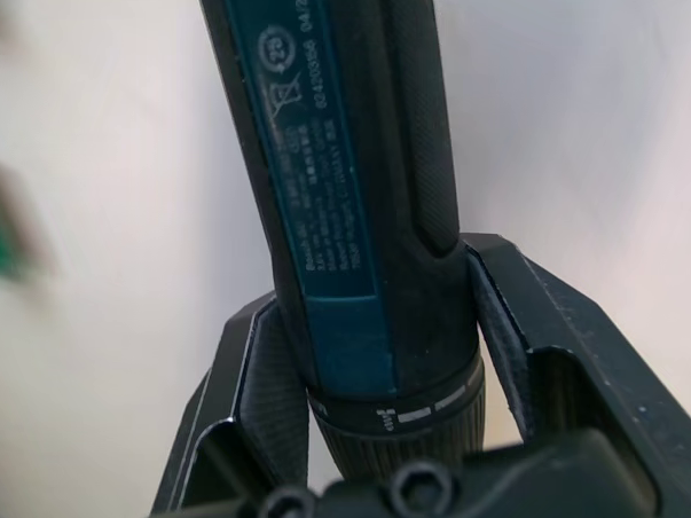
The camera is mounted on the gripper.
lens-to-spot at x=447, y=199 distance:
7.0 cm.
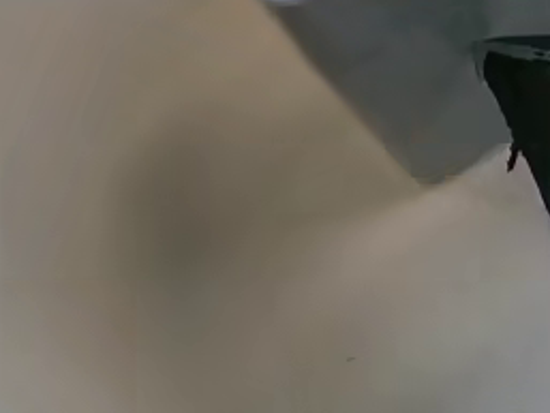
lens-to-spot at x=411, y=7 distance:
10.1 cm.
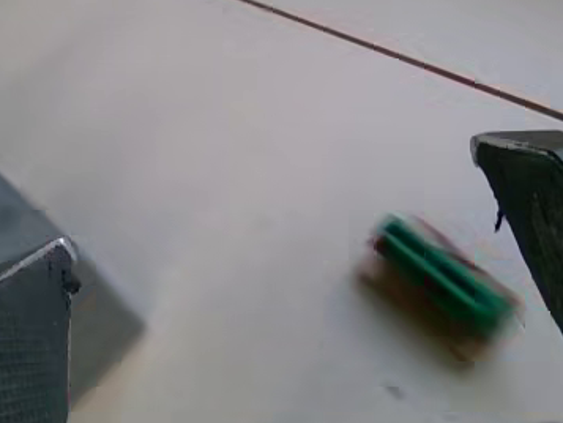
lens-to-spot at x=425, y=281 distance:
19.6 cm.
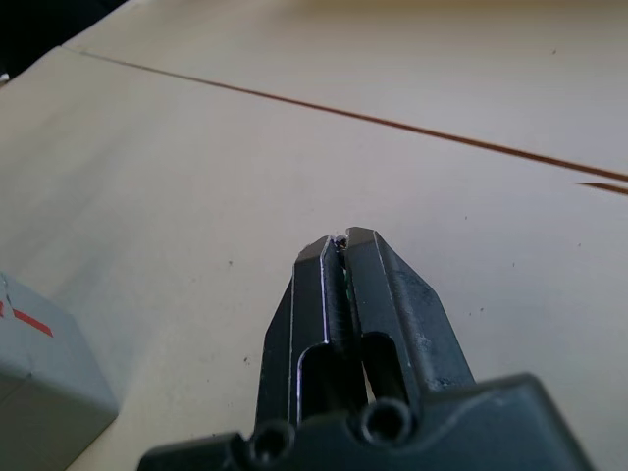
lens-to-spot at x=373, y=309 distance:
6.6 cm.
